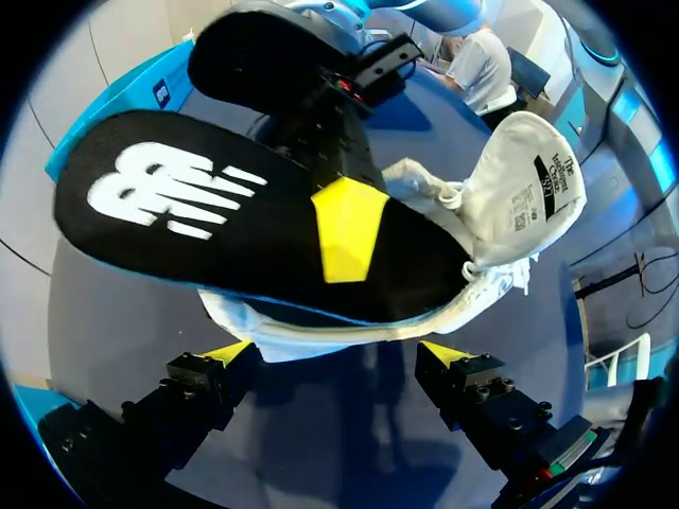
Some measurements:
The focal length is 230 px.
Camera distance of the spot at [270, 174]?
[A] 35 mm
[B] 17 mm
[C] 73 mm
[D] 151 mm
C
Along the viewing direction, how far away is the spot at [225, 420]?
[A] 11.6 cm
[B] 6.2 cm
B
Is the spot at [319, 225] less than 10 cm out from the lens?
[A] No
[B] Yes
B
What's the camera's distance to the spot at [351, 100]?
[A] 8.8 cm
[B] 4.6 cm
A
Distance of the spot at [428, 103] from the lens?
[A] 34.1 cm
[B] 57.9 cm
A
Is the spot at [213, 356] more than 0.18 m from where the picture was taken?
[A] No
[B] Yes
A
